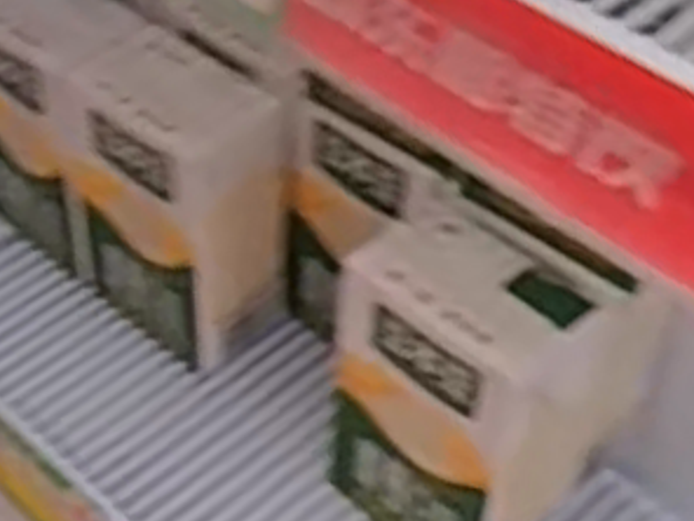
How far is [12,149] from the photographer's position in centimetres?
53.9

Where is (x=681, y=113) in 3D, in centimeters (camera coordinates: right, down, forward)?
(5.2, -2.3, 23.7)

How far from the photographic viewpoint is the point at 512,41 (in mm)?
254

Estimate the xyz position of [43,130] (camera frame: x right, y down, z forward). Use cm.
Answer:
(-10.7, -4.6, 51.2)

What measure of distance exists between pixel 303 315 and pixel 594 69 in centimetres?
31.2

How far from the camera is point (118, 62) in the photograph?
19.11 inches

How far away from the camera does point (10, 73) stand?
0.511 metres

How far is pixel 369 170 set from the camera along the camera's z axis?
1.572 ft

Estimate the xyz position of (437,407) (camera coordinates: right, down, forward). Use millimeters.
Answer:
(26, 43, 440)

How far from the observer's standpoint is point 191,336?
0.520 metres

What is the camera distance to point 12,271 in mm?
569

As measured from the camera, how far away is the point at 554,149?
10.10 inches

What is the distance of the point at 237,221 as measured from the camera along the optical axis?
1.618 feet

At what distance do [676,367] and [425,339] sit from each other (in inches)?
4.40

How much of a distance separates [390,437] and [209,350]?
0.294 feet

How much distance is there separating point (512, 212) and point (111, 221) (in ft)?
0.493
